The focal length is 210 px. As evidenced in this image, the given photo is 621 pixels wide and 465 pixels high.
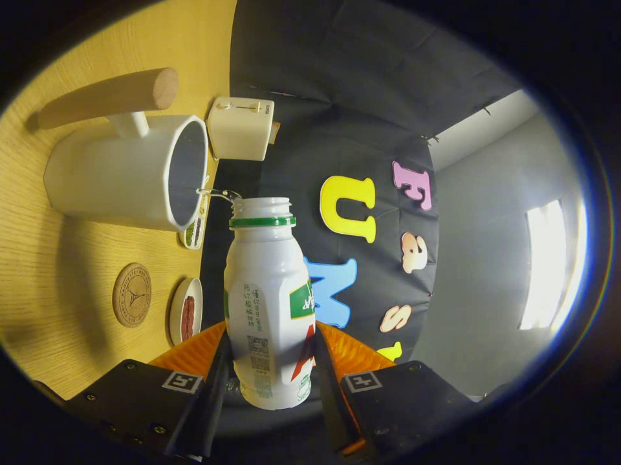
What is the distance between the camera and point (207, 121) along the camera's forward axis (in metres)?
0.39

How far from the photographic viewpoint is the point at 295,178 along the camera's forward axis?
2.677ft

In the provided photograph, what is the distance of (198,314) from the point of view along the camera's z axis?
420mm

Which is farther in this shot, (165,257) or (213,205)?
(213,205)

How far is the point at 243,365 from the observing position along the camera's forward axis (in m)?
0.10

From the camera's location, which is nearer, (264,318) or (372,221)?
(264,318)

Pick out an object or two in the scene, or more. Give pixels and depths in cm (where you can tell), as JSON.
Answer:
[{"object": "desk", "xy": [24, 258]}, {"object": "cup", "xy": [129, 172], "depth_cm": 7.1}, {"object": "bottle", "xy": [268, 303], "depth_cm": 9.4}, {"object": "coaster", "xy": [131, 294], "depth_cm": 15.8}]

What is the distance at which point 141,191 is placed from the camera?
0.08 metres

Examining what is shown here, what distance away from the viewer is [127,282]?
0.502 ft

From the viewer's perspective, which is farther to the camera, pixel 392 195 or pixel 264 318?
pixel 392 195

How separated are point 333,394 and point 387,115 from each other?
1.26m

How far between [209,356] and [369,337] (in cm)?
101.4

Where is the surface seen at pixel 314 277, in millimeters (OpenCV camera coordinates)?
(20, 201, 815)

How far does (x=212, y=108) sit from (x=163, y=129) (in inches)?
17.47

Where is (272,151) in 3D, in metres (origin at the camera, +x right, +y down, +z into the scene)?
(-0.144, -0.379, 0.792)

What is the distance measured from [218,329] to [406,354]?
4.356ft

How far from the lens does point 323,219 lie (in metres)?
0.84

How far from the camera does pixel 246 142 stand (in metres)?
0.48
